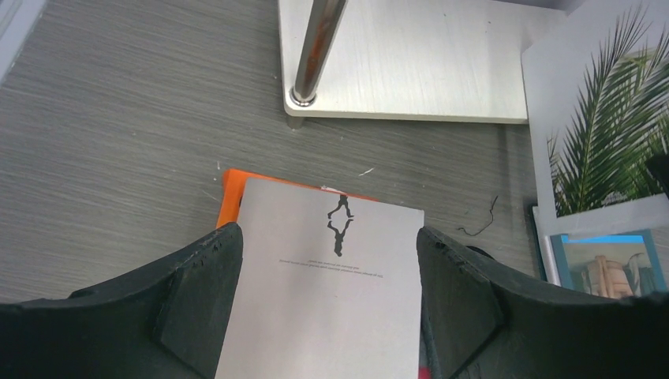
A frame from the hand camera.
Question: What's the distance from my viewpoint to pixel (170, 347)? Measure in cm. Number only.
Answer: 8.4

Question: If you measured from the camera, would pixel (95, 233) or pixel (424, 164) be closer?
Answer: pixel (95, 233)

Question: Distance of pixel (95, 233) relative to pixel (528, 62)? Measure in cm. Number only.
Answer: 58.7

